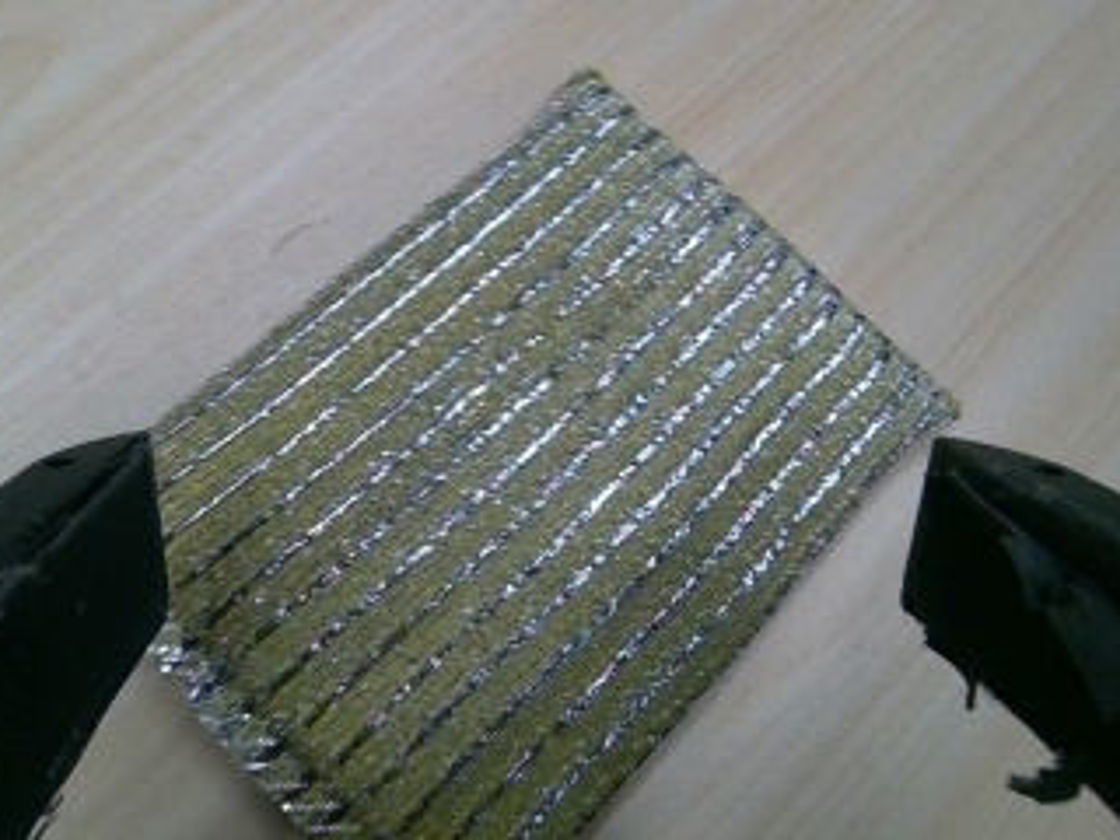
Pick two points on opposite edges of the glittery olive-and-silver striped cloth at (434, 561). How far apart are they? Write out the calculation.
Real size ~ 13.6 cm
Edge pixels: (243, 760), (761, 224)
Apparent size = sqrt((761 - 243)**2 + (760 - 224)**2) = 745 px
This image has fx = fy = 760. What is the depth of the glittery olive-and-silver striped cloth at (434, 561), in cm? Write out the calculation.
Distance = focal length * real size / apparent size = 760 * 13.6 / 745 = 13.9 cm
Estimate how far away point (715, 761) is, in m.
0.13
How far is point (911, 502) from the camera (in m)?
0.14
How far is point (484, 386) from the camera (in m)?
0.14
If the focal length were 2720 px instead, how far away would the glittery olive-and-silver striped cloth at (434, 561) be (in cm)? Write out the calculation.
Distance = focal length * real size / apparent size = 2720 * 13.6 / 745 = 49.7 cm
